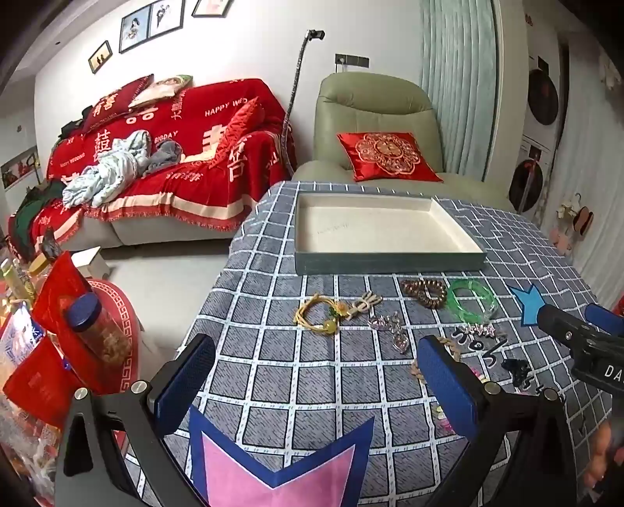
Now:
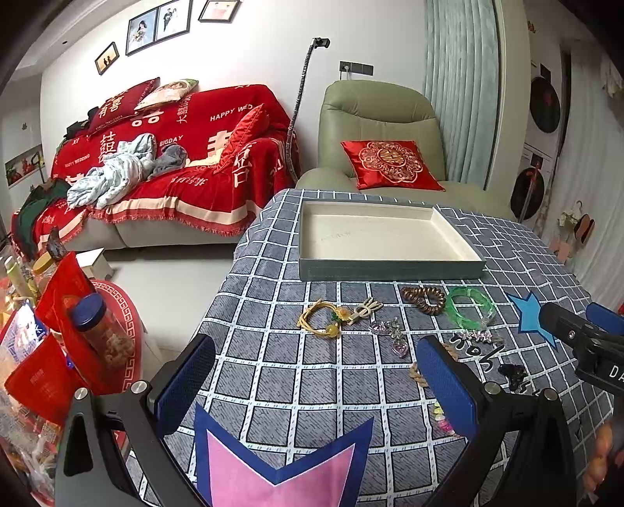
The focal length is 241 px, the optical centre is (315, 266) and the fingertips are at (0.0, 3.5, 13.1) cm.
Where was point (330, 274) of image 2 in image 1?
[327, 268]
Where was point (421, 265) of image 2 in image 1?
[421, 257]
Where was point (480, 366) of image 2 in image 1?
[483, 361]
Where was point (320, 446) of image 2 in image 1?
[319, 447]
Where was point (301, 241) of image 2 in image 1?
[297, 234]
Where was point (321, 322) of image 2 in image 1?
[318, 318]
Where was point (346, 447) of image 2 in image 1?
[346, 448]
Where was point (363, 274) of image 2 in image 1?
[361, 267]
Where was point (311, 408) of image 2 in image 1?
[308, 408]
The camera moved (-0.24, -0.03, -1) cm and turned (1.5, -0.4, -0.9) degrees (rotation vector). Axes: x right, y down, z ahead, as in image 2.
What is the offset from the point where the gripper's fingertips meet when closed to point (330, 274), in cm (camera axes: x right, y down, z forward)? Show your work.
In image 1: (327, 268)
Lens distortion: small
With the camera's turn undone = (327, 268) rotated by (-1.5, 0.4, 0.9) degrees = (329, 275)
Disparity in x = 329 - 330 = -1 px, too small to triangulate
Depth: about 31.1 cm
Right of the camera = (x - centre x) * depth / focal length = (330 - 315) * 31.1 / 241 = 1.9 cm
Down from the camera = (y - centre y) * depth / focal length = (274 - 266) * 31.1 / 241 = 1.0 cm
From the fingertips = (right, down, depth) - fingertips = (1.9, 1.0, 31.1) - (0.0, 3.5, 13.1) = (1.9, -2.5, 18.0) cm
Between the fingers? no
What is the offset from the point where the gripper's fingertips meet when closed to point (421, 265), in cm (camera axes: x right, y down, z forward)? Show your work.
In image 1: (421, 257)
Lens distortion: small
With the camera's turn undone = (421, 257) rotated by (-1.5, 0.4, 0.9) degrees = (423, 265)
Disparity in x = 423 - 421 = 2 px, too small to triangulate
Depth: about 30.5 cm
Right of the camera: about 14.5 cm
Down from the camera: about -0.2 cm
From the fingertips = (right, down, depth) - fingertips = (14.5, -0.2, 30.5) - (0.0, 3.5, 13.1) = (14.5, -3.7, 17.4) cm
Between the fingers? no
